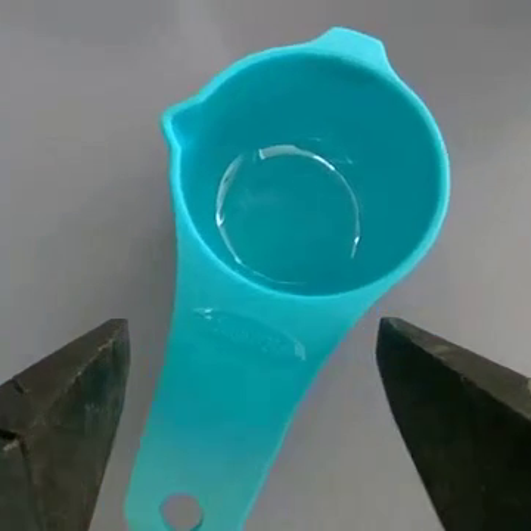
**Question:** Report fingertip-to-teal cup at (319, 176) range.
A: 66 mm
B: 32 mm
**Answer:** A

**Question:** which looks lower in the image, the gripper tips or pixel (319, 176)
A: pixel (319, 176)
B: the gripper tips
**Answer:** B

